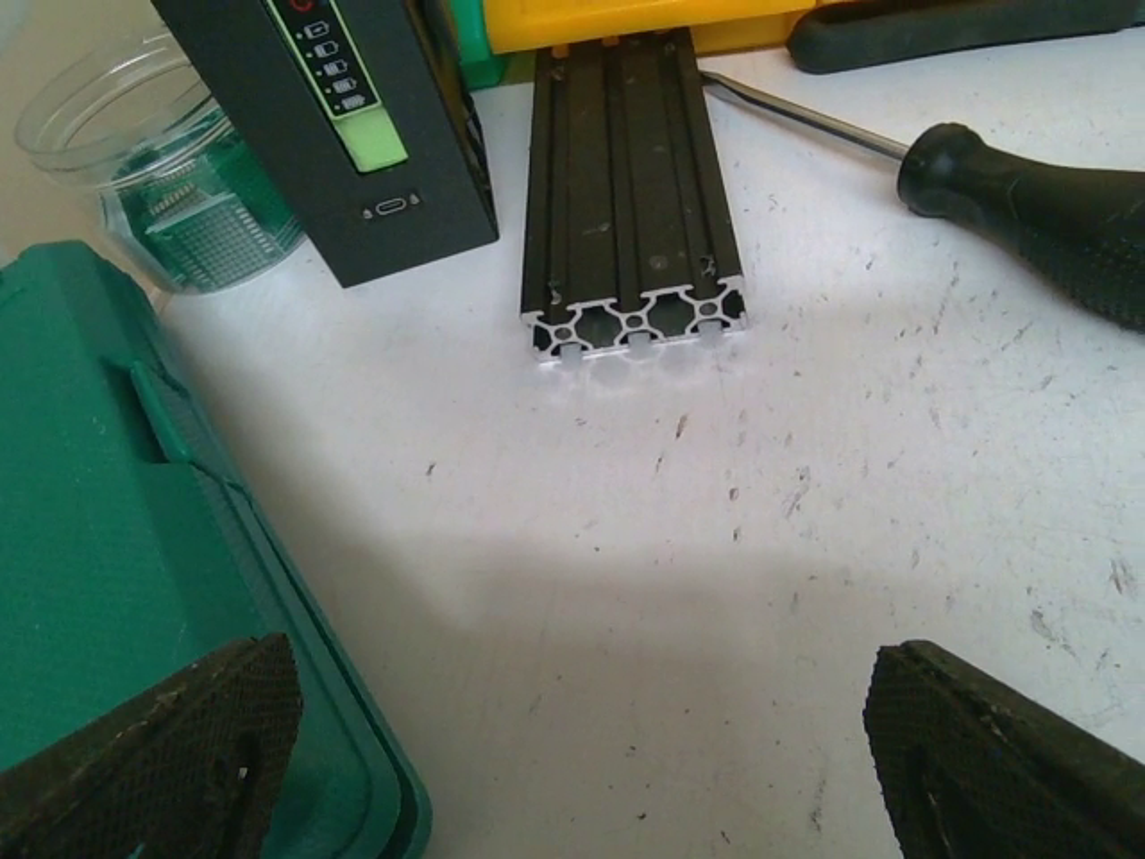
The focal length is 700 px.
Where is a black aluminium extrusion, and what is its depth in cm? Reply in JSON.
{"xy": [627, 179], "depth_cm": 21.3}
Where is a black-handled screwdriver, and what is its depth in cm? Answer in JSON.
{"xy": [1038, 206], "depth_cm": 16.3}
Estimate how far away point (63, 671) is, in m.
0.12
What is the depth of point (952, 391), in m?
0.17
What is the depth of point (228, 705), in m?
0.08
